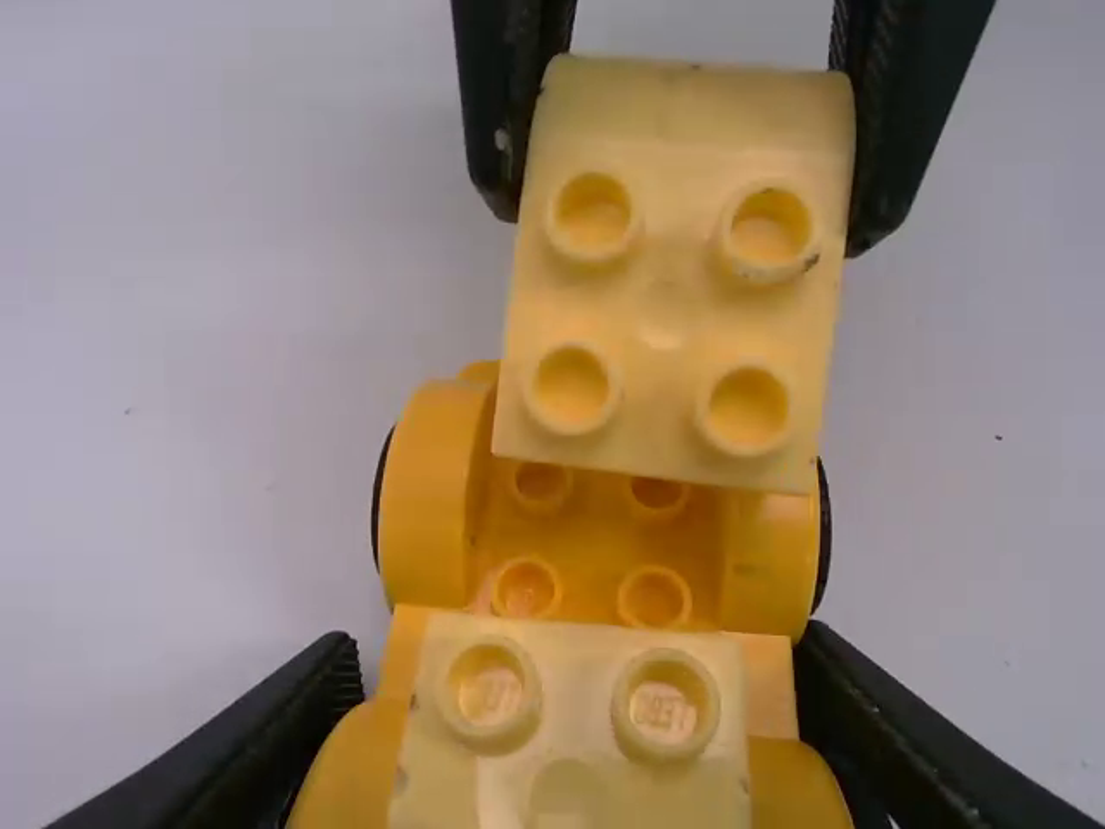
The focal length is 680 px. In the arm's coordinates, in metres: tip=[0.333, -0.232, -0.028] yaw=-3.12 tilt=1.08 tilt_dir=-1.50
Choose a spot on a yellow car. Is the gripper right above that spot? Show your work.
Yellow car: pixel (423, 508)
Where the gripper would land: (570, 665)
Offset right in the image ≈ -0.015 m
Offset up in the image ≈ 0.011 m
Image right, in the arm's axes = (cos(yaw), sin(yaw)) = (cos(-3.12), sin(-3.12)) = (-1.000, -0.022)
Image up, in the arm's axes = (-sin(yaw), cos(yaw)) = (0.022, -1.000)
Move = offset right · image right + offset up · image up = -0.015 · (-1.000, -0.022) + 0.011 · (0.022, -1.000) = (0.015, -0.011) m
Target = tip + move = (0.333, -0.232) + (0.015, -0.011) = (0.348, -0.243) m
Distance to move = √(0.015² + (-0.011)²) = 0.019 m
Lined up (within 0.02 m)? 0.019 < 0.02, so yes
